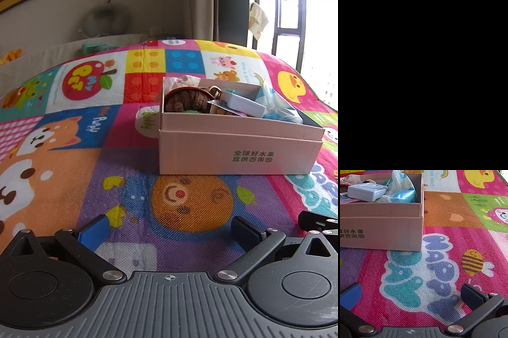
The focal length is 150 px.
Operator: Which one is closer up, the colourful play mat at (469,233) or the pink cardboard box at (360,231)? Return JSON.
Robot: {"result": "pink cardboard box"}
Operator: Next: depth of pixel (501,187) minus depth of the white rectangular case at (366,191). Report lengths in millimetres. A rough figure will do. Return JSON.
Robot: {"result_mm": 242}
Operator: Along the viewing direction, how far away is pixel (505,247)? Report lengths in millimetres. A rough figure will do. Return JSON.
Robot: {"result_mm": 226}
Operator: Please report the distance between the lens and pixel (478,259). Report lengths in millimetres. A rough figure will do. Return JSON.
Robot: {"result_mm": 198}
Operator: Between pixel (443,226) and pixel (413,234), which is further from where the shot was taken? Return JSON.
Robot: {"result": "pixel (443,226)"}
